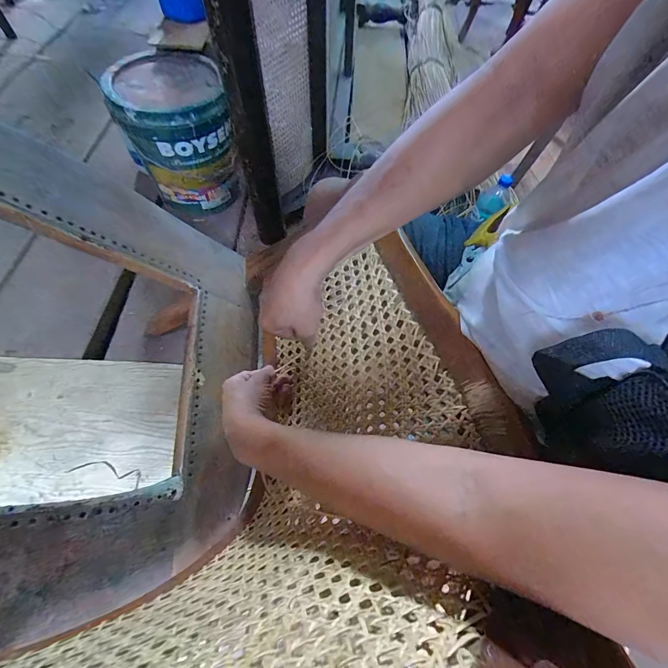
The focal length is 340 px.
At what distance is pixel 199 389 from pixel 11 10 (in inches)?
94.09

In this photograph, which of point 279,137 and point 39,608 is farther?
point 279,137

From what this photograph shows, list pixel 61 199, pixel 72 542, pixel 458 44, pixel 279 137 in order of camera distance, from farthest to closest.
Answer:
1. pixel 458 44
2. pixel 279 137
3. pixel 61 199
4. pixel 72 542

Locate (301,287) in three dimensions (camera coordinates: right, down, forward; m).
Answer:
(-0.032, -0.046, 0.335)

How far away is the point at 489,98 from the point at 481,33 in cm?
202.7

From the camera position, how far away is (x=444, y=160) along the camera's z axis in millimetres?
291

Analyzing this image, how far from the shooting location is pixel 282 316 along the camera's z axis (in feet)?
1.17

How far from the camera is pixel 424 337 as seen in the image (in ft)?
1.25

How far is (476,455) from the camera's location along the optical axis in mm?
239

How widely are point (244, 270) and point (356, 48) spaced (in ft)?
4.68

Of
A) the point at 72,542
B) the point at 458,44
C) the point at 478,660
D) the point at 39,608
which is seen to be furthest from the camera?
the point at 458,44

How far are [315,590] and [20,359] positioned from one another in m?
0.96

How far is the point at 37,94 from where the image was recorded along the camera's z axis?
1.21 metres

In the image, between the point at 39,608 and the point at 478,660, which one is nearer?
the point at 478,660

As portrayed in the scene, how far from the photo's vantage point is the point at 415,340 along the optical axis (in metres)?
0.39

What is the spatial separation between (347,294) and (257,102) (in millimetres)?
513

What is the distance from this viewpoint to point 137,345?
0.85m

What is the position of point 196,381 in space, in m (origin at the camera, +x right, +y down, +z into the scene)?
(-0.198, 0.068, 0.492)

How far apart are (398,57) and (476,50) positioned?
41.1 centimetres

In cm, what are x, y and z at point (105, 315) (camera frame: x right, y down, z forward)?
(-60.0, -4.8, 89.4)

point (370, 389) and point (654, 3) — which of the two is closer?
point (654, 3)

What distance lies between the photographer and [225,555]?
0.34 metres

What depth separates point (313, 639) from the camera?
0.20 meters
